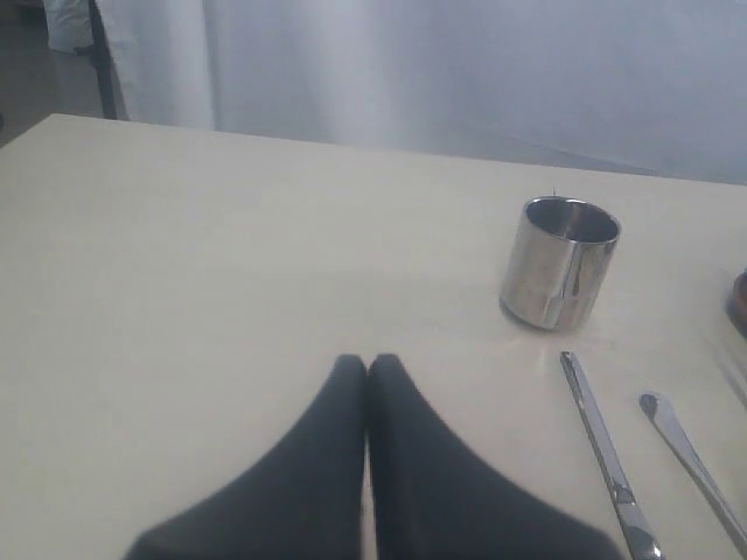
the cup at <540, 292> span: 98 mm
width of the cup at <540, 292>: 63 mm
